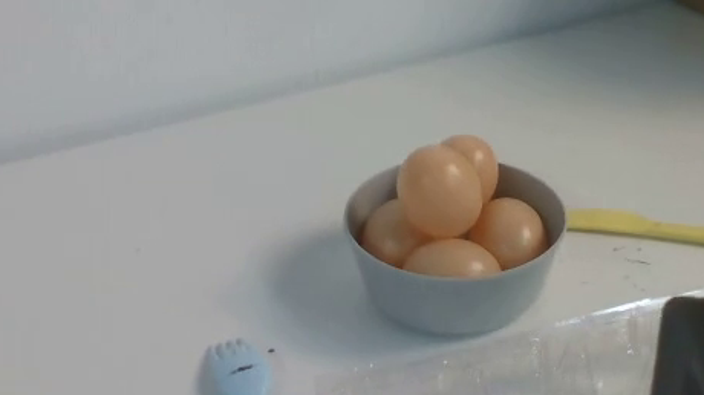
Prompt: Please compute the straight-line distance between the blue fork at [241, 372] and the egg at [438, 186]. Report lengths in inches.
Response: 5.4

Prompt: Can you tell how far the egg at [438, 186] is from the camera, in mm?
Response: 487

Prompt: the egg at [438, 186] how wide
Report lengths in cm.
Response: 4.4

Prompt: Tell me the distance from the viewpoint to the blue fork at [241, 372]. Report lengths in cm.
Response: 45.2

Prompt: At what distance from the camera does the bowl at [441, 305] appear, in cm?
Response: 46.5

